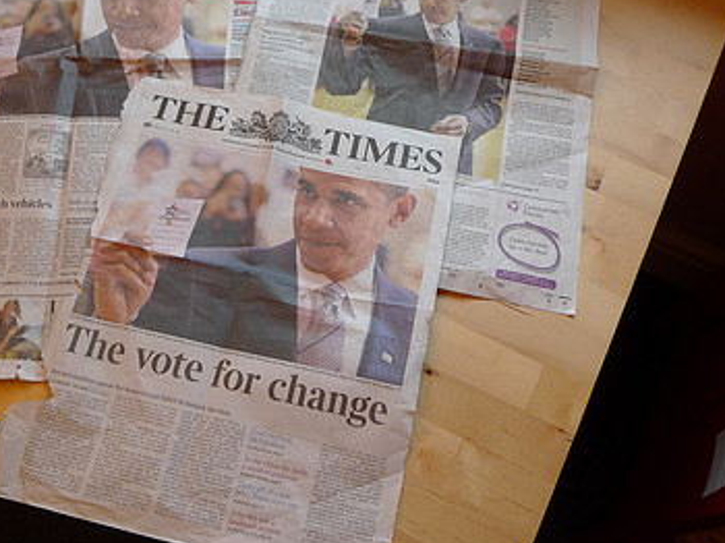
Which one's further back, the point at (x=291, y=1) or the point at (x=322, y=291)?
The point at (x=291, y=1).
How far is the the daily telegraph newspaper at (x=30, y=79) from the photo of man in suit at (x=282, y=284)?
33.5 cm.
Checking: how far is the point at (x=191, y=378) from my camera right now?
91.2 cm.
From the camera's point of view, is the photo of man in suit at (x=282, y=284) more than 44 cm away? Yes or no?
Yes.
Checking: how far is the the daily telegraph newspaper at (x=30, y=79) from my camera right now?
104.5 cm.
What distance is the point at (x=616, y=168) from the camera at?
101.7 cm.
